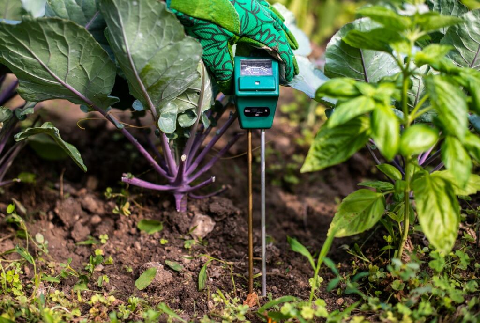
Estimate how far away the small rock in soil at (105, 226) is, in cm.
112.9
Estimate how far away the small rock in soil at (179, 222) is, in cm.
112.2
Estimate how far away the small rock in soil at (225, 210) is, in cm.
113.4
